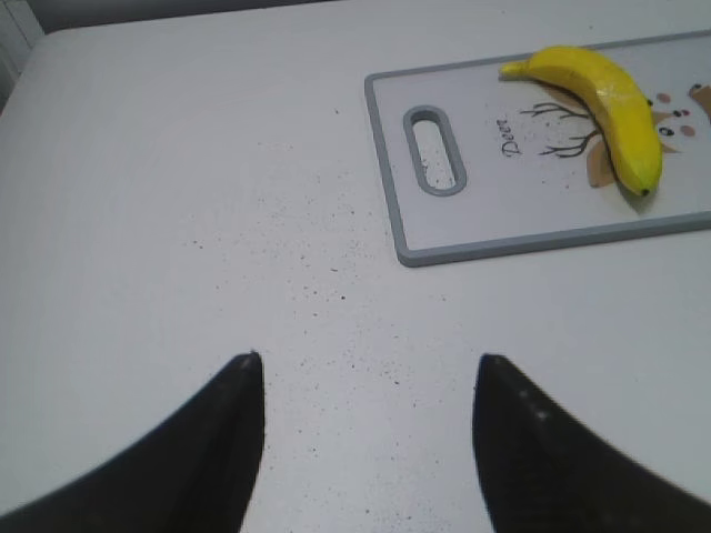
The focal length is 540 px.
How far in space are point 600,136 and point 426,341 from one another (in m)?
0.240

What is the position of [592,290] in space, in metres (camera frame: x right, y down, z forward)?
(0.162, 0.028, 0.380)

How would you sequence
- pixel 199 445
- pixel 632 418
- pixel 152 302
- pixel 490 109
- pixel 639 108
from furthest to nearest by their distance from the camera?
pixel 490 109
pixel 639 108
pixel 152 302
pixel 632 418
pixel 199 445

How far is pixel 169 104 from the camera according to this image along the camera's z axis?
0.530m

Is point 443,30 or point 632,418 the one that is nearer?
point 632,418

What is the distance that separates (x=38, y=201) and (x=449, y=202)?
1.125ft

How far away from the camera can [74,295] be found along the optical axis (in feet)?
1.323

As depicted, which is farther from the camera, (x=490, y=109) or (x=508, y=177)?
(x=490, y=109)

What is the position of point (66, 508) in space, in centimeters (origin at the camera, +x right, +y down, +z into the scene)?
(-3.4, 3.0, 6.5)

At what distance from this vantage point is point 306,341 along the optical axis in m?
0.369

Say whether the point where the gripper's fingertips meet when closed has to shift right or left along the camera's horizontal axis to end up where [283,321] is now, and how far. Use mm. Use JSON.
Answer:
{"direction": "left", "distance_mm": 55}

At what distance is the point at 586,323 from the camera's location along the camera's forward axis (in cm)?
36.5

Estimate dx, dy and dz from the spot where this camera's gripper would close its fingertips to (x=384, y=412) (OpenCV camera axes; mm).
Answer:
(14, 68, 217)

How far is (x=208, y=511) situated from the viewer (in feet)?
0.274

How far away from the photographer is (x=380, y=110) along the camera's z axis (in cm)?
49.8

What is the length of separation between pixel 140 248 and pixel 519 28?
1.412 ft

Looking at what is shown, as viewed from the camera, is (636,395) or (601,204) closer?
(636,395)

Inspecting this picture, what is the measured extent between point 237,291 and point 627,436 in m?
0.268

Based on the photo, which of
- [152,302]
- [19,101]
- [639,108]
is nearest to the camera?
[152,302]

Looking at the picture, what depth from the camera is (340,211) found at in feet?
1.434

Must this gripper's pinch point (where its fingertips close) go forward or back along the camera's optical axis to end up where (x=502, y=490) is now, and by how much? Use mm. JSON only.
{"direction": "back", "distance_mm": 20}

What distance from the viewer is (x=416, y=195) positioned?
0.434 meters

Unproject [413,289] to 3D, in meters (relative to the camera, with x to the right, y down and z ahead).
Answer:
(0.039, 0.028, 0.389)

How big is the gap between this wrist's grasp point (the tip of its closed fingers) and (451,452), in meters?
0.224

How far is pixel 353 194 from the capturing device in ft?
1.465

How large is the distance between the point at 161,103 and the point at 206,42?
0.103 meters

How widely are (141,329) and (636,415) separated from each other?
1.064ft
